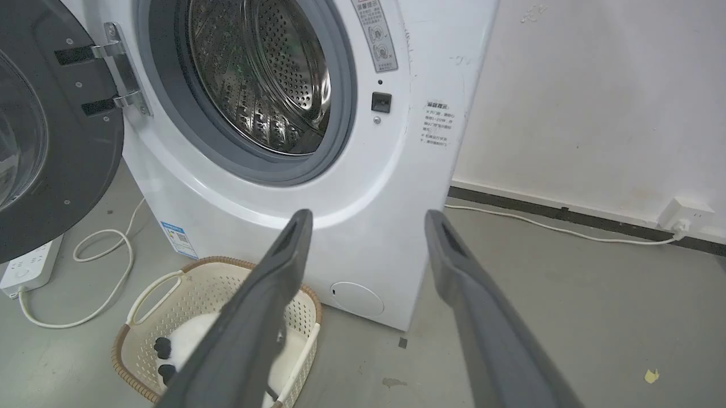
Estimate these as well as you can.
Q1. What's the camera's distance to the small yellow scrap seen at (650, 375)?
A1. 21.1 in

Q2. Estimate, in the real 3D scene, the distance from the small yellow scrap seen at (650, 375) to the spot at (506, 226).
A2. 17.8 in

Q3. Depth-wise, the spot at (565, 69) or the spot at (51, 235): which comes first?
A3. the spot at (51, 235)

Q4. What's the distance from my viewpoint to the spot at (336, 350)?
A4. 22.5 in

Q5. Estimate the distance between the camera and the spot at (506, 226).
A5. 33.8 in

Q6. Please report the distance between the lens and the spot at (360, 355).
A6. 22.3 in

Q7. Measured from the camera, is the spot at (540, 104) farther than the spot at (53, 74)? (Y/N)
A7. Y

